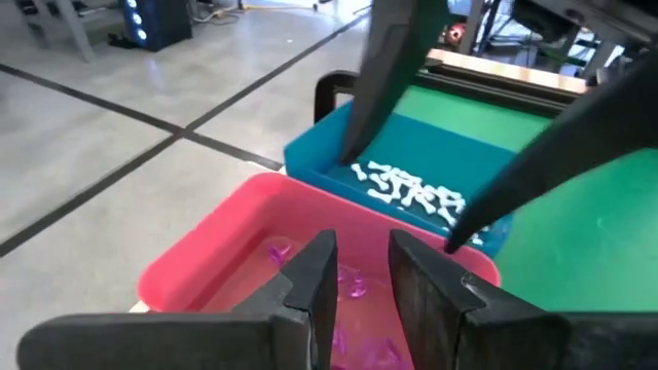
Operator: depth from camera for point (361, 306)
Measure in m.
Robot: 0.263
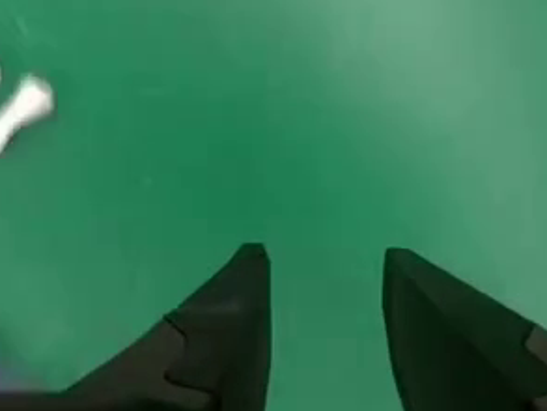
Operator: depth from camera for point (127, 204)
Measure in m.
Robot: 0.172
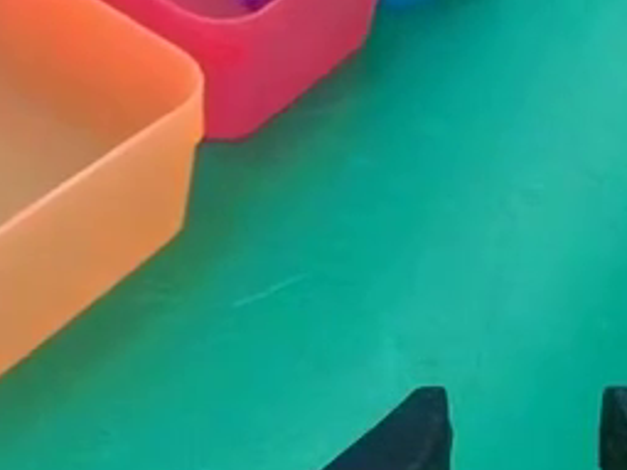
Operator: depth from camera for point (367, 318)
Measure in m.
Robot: 0.311
